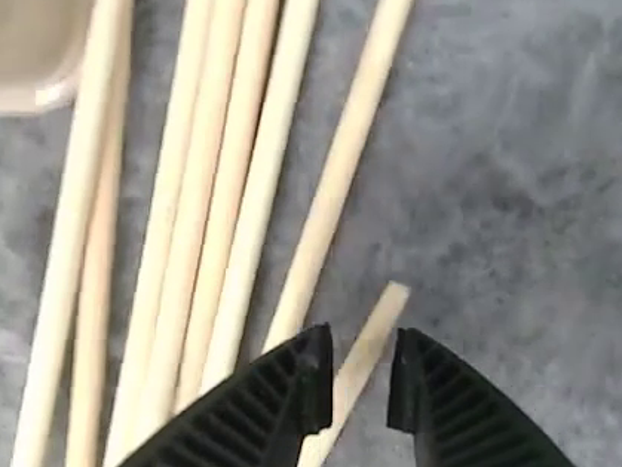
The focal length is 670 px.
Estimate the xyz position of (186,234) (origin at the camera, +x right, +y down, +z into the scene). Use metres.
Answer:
(-0.024, 0.000, 0.134)

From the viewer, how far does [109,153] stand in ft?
0.448

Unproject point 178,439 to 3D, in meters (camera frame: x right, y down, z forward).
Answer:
(-0.019, 0.030, 0.099)

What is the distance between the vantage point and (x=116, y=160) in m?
0.138

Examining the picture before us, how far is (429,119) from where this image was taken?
0.419ft

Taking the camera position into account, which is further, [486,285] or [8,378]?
[8,378]

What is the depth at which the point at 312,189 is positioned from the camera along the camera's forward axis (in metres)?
0.133

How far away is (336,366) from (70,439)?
57 mm

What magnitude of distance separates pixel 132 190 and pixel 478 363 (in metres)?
0.078

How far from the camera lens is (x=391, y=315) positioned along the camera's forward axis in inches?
5.21

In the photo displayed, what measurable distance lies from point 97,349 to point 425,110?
0.268 ft

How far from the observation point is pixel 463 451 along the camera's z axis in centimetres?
9.4

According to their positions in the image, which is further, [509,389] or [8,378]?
[8,378]

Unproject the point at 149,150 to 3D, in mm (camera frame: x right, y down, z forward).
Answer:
(-32, -17, 139)

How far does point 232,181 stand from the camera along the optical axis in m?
0.132

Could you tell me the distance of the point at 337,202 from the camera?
0.421ft

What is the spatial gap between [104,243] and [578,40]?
10.0cm

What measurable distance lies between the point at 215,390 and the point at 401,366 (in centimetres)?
3.2

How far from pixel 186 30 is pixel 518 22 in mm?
63

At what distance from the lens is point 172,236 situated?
13.4 cm
